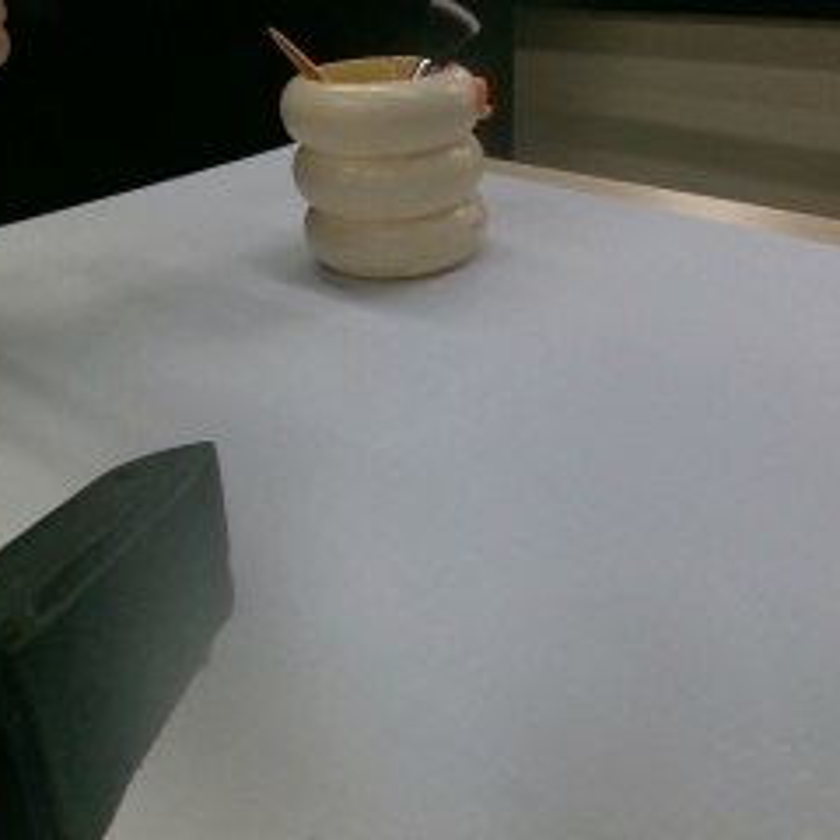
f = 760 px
1. need width of the cup at pixel column 386, row 159
(Unit: centimeters) Round it.
10
